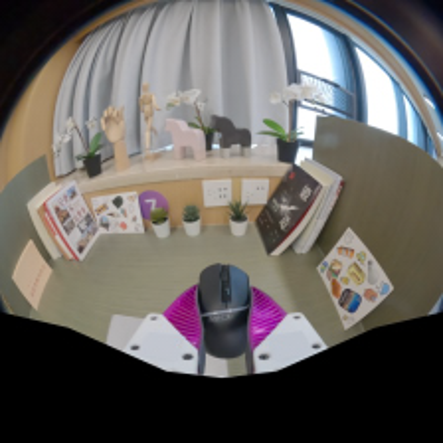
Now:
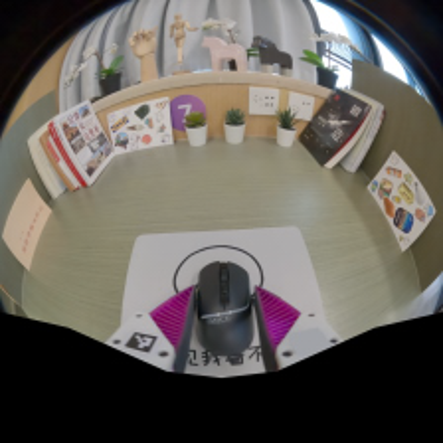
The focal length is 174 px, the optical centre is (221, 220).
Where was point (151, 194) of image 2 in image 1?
[122, 284]
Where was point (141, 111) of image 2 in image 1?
[117, 201]
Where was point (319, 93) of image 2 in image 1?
[274, 174]
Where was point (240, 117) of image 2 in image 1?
[195, 213]
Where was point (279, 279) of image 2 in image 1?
hidden
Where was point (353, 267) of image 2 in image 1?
hidden
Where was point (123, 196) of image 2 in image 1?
[104, 280]
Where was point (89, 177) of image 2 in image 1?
[80, 254]
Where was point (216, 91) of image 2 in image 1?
[175, 188]
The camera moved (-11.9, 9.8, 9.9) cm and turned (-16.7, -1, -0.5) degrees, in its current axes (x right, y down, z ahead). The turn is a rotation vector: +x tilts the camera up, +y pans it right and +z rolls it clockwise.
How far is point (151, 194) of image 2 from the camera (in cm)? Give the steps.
Same point in image 1: (122, 284)
Lens distortion: too large to triangulate
Estimated depth: about 31.4 cm
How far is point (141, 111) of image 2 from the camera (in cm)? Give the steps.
Same point in image 1: (117, 201)
Lens distortion: too large to triangulate
Estimated depth: about 37.9 cm
